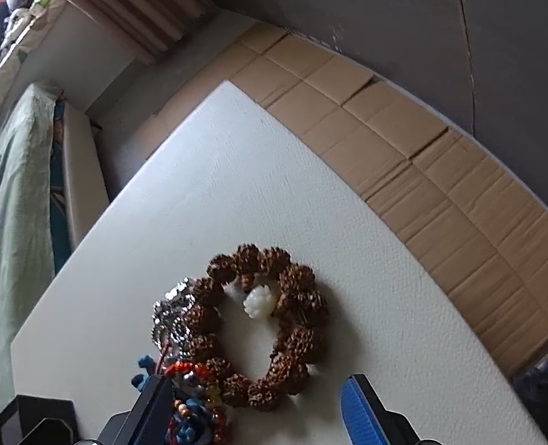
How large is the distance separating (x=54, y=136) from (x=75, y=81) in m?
0.59

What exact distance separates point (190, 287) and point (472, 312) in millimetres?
485

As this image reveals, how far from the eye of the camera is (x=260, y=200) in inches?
8.69

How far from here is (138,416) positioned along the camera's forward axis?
0.08m

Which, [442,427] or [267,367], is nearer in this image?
[442,427]

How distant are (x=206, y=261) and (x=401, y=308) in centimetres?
12.9

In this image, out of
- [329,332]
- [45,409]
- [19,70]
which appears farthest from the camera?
[19,70]

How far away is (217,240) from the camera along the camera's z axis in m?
0.23

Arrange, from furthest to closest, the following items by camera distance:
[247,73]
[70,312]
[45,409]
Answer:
1. [247,73]
2. [70,312]
3. [45,409]

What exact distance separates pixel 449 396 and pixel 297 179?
0.484 feet

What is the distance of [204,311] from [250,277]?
36mm

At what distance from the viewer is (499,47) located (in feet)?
1.21

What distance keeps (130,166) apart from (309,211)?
1.18 m

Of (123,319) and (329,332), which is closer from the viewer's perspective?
(329,332)

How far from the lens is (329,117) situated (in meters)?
0.83

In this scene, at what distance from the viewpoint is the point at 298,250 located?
0.19 meters

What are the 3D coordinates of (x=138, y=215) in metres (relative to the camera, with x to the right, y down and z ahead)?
(-0.117, -0.009, 0.287)

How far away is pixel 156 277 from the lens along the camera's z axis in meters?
0.24

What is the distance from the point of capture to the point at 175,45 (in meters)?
1.51

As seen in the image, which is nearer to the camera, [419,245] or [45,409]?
[45,409]

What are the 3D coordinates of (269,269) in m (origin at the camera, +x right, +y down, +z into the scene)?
(-0.002, 0.024, 0.179)

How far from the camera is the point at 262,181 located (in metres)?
0.23

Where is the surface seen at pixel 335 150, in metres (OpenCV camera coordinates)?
(0.139, -0.168, 0.774)
